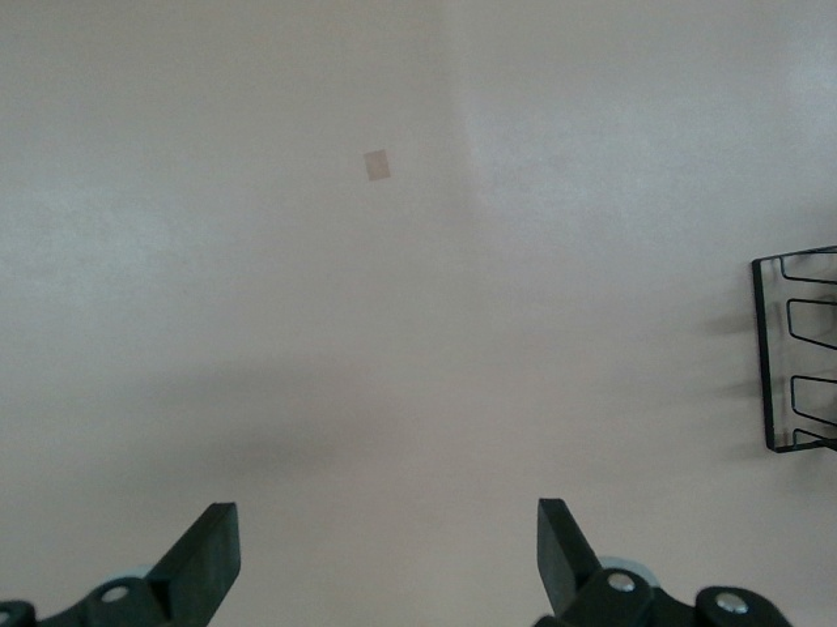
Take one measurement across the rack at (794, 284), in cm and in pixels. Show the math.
Actual span ≈ 22.9 cm
Edge pixels: (794, 252), (794, 450)
Apparent span = 450 − 252 = 198 px
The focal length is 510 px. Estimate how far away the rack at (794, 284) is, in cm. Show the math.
Distance from the camera = focal length × actual span ÷ apparent span = 510 × 22.9 ÷ 198 = 59.0 cm
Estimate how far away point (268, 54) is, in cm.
53.1
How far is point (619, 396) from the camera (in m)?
0.579
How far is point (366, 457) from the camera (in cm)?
58.2
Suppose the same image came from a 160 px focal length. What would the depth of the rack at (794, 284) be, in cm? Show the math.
Distance from the camera = focal length × actual span ÷ apparent span = 160 × 22.9 ÷ 198 = 18.5 cm
